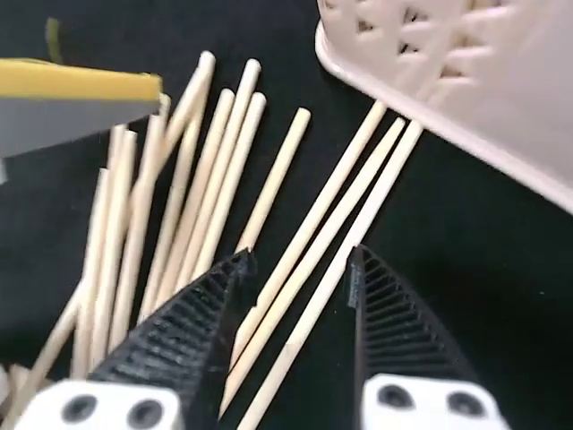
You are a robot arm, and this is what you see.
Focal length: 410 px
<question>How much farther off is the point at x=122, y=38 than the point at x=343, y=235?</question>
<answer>about 28 millimeters</answer>
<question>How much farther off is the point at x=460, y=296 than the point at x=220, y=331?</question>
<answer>about 46 millimeters</answer>
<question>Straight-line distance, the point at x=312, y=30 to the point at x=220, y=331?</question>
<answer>about 130 millimeters</answer>
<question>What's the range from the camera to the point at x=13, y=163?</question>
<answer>about 198 millimeters</answer>
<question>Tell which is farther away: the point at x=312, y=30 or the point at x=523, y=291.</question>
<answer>the point at x=312, y=30</answer>
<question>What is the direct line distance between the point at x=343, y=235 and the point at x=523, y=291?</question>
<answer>about 66 millimeters</answer>
